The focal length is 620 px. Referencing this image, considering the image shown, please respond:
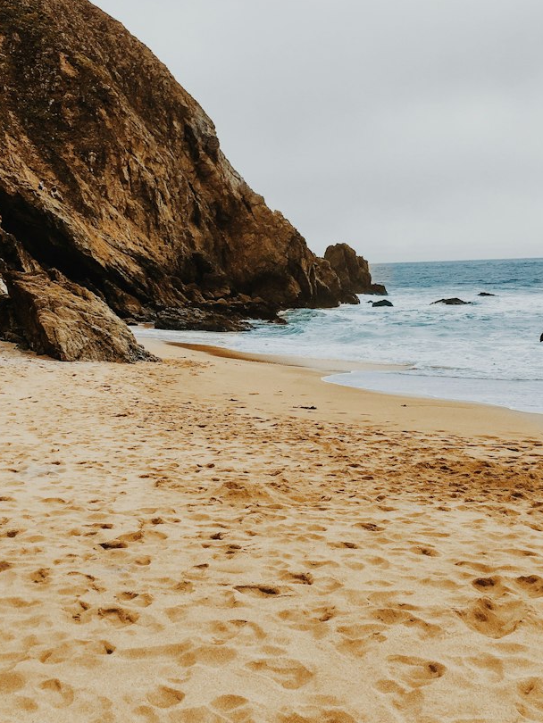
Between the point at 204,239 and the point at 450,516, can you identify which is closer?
the point at 450,516

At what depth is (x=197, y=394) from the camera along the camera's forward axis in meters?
14.3

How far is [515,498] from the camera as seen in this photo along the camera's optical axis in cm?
710

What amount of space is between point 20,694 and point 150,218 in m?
38.4

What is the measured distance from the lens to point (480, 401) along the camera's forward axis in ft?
47.0

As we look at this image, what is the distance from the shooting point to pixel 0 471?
760 centimetres

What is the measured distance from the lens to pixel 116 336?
19271 mm

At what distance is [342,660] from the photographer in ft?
13.0

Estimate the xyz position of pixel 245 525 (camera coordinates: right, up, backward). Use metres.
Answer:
(-0.24, -1.56, -6.22)

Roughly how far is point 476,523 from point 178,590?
306 cm

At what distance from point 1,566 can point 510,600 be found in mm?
3892

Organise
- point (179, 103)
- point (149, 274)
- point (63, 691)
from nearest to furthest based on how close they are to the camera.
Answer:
point (63, 691) < point (149, 274) < point (179, 103)

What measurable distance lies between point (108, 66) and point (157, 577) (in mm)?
47933

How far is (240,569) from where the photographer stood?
5.24m

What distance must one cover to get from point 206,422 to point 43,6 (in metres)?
45.4

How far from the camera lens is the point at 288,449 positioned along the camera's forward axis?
9412 millimetres

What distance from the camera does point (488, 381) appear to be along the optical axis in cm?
1748

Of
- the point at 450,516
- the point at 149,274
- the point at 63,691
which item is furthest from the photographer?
the point at 149,274

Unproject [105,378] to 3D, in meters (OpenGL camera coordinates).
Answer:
(-4.02, -0.34, -15.45)

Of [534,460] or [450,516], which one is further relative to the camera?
[534,460]

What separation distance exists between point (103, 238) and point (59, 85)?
13047 mm

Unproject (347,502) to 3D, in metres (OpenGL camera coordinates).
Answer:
(0.85, -1.52, -6.94)

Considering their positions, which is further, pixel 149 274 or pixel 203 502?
pixel 149 274
